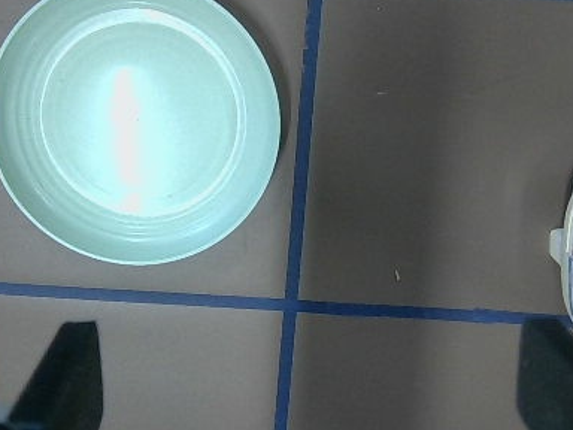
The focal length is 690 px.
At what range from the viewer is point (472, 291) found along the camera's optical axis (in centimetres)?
53.7

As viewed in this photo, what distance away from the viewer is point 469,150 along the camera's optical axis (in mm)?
508

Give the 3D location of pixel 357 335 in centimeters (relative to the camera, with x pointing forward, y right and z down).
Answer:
(54.6, 5.4, 9.2)

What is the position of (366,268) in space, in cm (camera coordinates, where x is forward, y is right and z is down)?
(53.0, 6.0, 4.0)

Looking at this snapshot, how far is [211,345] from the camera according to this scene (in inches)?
21.45

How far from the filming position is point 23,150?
1.601 ft

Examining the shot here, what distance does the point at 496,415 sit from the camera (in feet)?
1.854

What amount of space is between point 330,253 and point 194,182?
11.5 cm

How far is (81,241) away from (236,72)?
168 millimetres

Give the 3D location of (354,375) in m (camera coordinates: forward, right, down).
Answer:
(0.554, 0.053, 0.125)

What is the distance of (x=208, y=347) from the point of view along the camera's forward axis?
0.545m

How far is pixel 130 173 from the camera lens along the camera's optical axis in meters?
0.501

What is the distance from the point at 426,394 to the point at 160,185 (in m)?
0.264

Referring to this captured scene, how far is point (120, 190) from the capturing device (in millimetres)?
504

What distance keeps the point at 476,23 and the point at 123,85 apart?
0.253 meters

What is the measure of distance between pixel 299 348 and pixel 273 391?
0.042m

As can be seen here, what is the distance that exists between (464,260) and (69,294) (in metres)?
0.302

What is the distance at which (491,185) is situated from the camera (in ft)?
1.691
